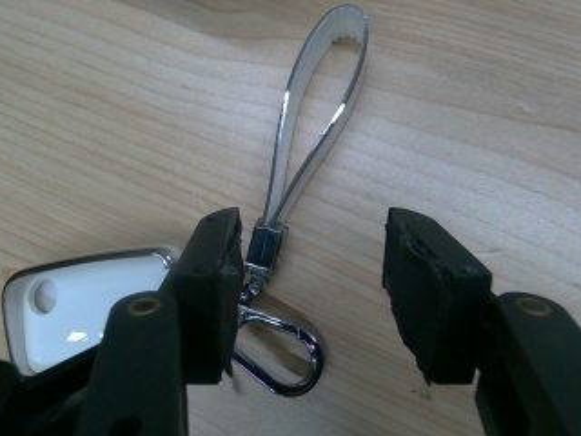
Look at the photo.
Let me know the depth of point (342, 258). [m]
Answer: 0.134 m.
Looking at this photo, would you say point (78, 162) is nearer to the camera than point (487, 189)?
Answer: No.
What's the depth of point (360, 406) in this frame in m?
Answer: 0.129 m.
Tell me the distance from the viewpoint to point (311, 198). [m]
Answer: 0.137 m.
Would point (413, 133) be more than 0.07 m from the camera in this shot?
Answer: Yes.
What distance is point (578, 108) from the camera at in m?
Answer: 0.126 m.
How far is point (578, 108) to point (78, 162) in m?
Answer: 0.177 m.
